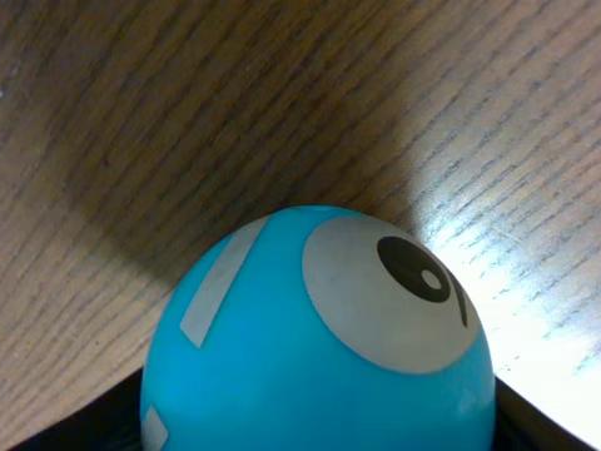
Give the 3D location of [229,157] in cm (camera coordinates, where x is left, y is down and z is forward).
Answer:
(1.5, -1.4, 8.5)

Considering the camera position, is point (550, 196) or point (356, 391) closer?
point (356, 391)

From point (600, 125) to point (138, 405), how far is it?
0.333 ft

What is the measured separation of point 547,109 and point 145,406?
0.298ft

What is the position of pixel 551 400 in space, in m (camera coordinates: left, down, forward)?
(-0.077, 0.053, 0.120)

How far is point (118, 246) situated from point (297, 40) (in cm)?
6.1

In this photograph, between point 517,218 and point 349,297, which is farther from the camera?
point 517,218

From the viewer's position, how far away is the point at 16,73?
78mm

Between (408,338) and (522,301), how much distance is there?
0.055 metres

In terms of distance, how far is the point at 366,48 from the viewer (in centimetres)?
7.4

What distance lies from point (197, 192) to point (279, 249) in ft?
0.093

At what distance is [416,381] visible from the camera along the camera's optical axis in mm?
61

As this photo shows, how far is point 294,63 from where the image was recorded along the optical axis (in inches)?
2.97

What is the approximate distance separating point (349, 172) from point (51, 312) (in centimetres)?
8.4

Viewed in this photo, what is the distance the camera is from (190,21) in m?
0.073

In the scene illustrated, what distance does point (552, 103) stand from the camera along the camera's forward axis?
77mm

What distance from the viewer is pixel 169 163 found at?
86 mm

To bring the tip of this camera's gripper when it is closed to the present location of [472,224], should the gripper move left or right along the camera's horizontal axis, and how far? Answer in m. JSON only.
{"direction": "right", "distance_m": 0.036}

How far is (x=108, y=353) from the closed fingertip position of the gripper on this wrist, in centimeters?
6.0

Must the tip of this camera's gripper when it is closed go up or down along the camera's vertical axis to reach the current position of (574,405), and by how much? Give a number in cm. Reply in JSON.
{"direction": "down", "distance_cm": 2.1}

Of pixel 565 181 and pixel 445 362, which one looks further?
pixel 565 181

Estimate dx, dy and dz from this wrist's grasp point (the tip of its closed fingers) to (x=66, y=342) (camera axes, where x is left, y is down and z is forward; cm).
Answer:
(6.7, -0.3, 1.7)

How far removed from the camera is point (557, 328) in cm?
10.6

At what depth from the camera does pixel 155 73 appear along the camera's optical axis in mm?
77

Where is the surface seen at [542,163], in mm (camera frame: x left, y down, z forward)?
(-51, -13, 83)
